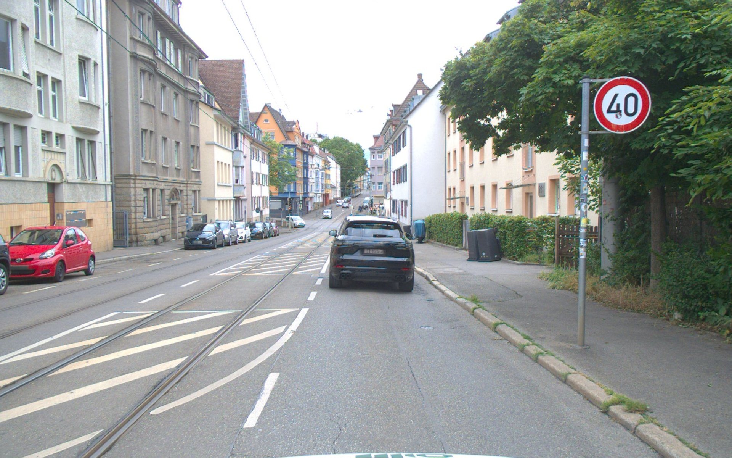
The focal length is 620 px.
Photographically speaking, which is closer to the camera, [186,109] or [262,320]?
[262,320]

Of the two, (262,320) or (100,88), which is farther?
(100,88)

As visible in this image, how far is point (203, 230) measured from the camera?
3476 cm

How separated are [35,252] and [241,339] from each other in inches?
423

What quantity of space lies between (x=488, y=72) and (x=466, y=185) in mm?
31476

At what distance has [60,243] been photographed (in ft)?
54.7

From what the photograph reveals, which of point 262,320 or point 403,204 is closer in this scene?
point 262,320

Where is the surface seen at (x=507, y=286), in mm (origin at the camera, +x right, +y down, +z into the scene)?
(2906, 1240, 13241)

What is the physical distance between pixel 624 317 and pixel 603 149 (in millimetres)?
3115

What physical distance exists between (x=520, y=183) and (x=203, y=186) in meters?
34.0

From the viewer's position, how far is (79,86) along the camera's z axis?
25.9 metres

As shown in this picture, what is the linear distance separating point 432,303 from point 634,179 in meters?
4.39

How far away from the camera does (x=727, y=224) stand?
7233 mm

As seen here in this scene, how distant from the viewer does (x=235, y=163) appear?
62.1 m

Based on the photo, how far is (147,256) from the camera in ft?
88.9

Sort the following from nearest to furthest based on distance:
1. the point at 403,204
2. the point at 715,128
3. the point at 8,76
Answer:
the point at 715,128, the point at 8,76, the point at 403,204

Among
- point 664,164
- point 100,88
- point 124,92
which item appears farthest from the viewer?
point 124,92

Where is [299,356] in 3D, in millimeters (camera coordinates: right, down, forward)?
(-819, 1421, 6989)

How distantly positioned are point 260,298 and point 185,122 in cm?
3592

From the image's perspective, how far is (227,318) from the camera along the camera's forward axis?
979cm

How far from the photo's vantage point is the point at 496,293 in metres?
12.0

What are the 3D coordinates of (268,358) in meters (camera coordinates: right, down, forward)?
(-1.16, 1.42, 6.90)

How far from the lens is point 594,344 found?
7.19 meters
